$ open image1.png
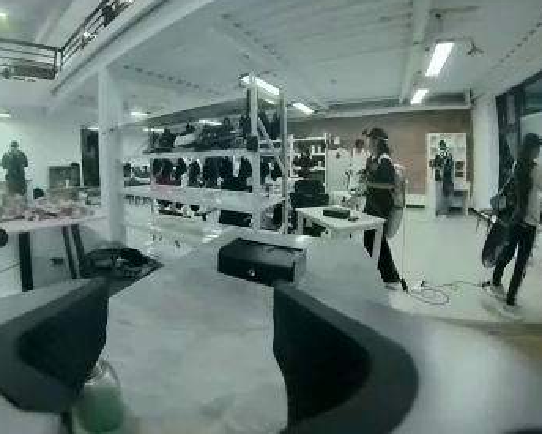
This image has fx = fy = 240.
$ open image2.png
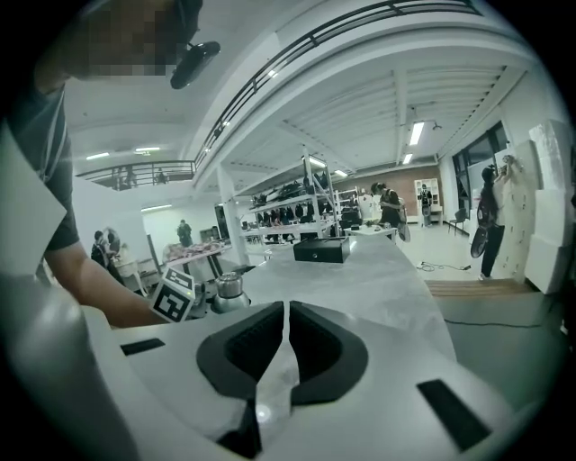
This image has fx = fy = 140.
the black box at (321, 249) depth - 0.58 metres
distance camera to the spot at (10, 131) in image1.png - 2.90 metres
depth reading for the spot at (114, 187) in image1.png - 2.58 metres
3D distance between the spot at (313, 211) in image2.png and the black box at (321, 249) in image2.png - 1.89 metres
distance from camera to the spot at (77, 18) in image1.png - 3.23 metres
